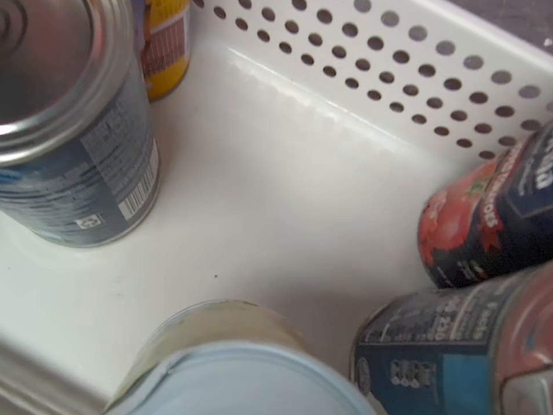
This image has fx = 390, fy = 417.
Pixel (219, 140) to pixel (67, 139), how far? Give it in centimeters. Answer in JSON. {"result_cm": 13.1}
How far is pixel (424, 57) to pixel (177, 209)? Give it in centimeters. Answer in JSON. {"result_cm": 14.9}
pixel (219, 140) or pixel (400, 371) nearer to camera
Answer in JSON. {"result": "pixel (400, 371)"}
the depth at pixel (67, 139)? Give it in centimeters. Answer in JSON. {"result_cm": 11.2}
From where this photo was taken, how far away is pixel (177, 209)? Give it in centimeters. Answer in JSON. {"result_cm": 22.1}
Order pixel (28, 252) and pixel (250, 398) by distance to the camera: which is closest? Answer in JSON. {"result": "pixel (250, 398)"}
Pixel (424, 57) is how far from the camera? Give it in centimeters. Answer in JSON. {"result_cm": 21.1}
